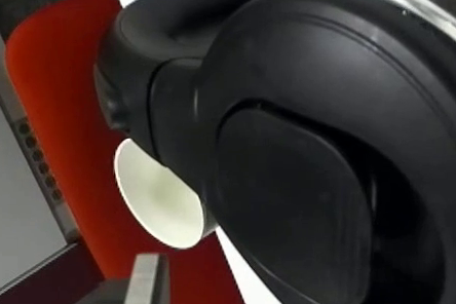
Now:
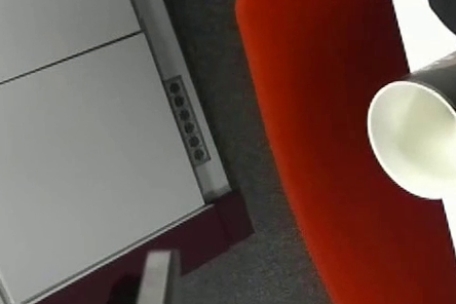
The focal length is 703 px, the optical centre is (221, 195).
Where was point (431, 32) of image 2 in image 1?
hidden
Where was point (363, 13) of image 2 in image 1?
hidden
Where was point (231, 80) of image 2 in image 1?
hidden
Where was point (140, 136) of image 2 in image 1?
out of view
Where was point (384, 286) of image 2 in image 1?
out of view
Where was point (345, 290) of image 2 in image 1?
out of view
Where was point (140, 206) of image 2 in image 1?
out of view
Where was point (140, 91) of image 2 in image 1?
out of view
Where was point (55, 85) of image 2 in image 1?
out of view
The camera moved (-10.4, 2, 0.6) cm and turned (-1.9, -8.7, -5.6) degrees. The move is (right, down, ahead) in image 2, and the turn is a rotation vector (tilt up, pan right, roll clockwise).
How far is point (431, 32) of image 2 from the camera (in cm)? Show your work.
In image 1: hidden, so can't triangulate
Depth by eye ≈ 55.1 cm
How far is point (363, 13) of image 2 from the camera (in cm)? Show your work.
In image 1: hidden, so can't triangulate
Depth by eye ≈ 68.9 cm
